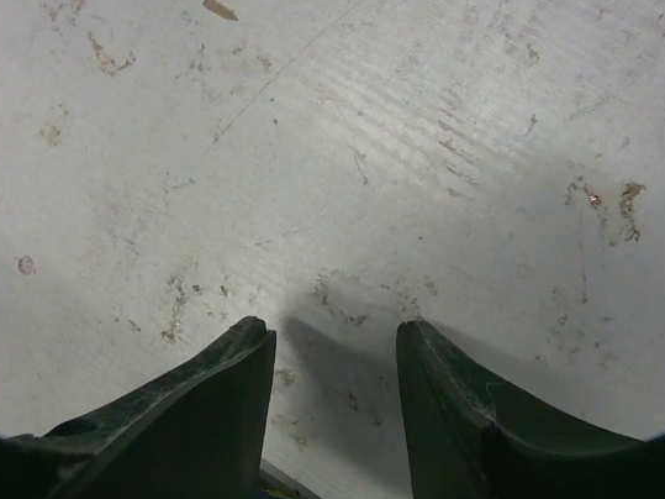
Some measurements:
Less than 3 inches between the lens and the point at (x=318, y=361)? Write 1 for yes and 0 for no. 0
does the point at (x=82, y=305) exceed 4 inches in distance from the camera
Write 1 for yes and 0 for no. 1
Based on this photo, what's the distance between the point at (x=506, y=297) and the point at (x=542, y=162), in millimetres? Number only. 36
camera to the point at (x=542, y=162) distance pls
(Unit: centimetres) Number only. 13.8
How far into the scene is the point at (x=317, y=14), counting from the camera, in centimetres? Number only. 15.2
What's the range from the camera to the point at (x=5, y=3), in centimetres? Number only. 18.3
